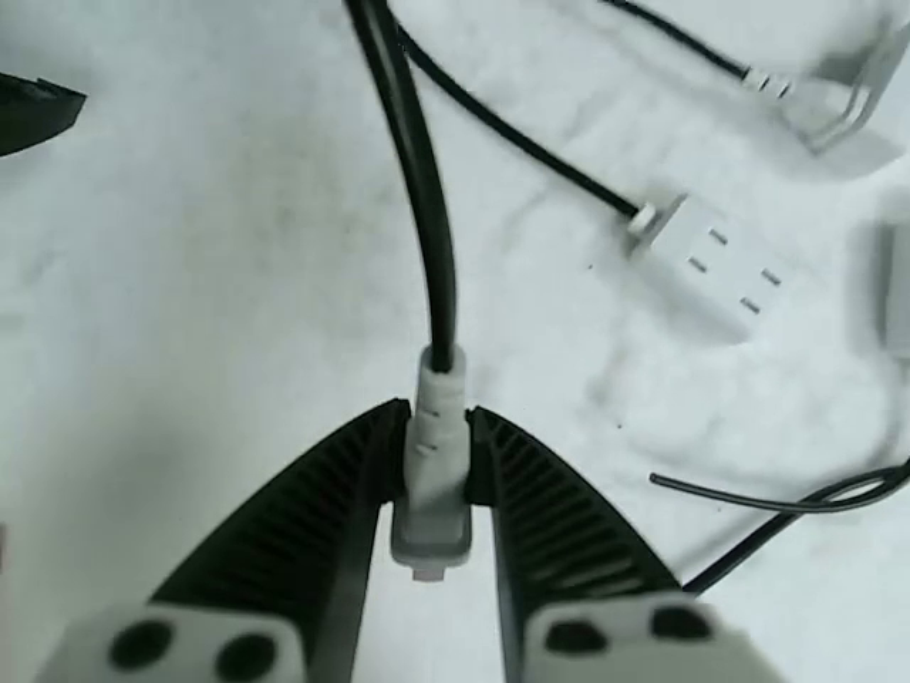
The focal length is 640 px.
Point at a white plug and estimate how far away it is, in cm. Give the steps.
Pixel: (721, 271)
Endpoints: (654, 222), (770, 309)
Span in the image = sqrt((770 - 654)^2 + (309 - 222)^2) = 145 px
True span ≈ 4.7 cm
Depth = focal length * true span / span in the image = 640 * 4.7 / 145 = 20.7 cm
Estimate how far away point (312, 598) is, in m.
0.082
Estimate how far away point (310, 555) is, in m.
0.090
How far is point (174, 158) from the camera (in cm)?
23.0
